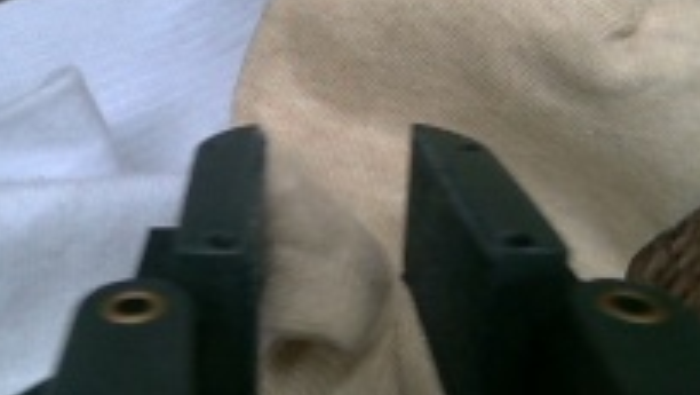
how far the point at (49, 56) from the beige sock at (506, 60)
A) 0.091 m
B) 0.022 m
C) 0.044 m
A
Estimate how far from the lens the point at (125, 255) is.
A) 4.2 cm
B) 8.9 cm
B
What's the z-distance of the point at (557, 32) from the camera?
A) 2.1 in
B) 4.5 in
B
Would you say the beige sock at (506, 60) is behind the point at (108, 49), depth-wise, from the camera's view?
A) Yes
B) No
B
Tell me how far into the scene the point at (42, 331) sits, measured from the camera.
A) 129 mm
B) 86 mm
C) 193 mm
B
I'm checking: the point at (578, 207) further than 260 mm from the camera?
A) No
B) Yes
A
